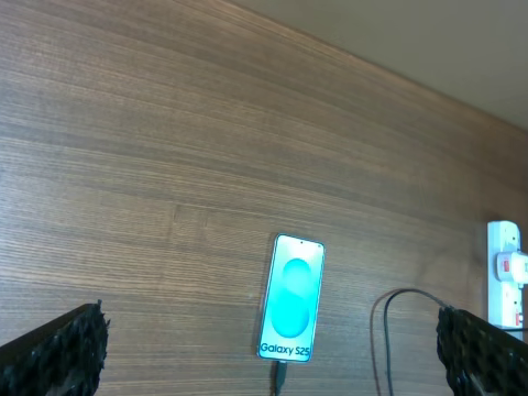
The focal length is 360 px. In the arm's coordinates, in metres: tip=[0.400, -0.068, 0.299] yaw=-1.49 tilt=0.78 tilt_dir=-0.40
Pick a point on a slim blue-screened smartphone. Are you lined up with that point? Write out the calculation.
Slim blue-screened smartphone: pixel (292, 300)
Going straight down, the gripper lands at: (152, 287)
Gap right in the picture ~ 0.162 m
Gap up in the picture ~ -0.015 m
Picture right, in the arm's axes = (cos(yaw), sin(yaw)) = (cos(-1.49), sin(-1.49)) = (0.081, -0.997)
Picture up, in the arm's axes = (-sin(yaw), cos(yaw)) = (0.997, 0.081)
Move = gap right * picture right + gap up * picture up = 0.162 * (0.081, -0.997) + (-0.015) * (0.997, 0.081) = (-0.002, -0.163) m
Goal = tip + move = (0.400, -0.068) + (-0.002, -0.163) = (0.398, -0.231) m
Length of the move = sqrt((-0.002)**2 + (-0.163)**2) = 0.163 m
Lined up (within 0.02 m)? 0.163 >= 0.02, so no
